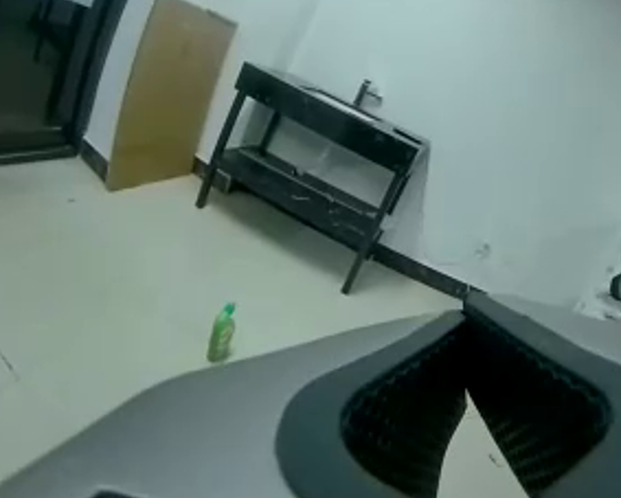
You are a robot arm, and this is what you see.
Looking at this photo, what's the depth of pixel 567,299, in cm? 171 cm
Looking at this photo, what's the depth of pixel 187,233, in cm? 175 cm
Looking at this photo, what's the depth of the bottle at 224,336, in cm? 118 cm
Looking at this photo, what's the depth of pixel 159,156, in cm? 192 cm
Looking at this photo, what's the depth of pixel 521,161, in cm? 153 cm
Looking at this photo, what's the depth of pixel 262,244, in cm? 191 cm
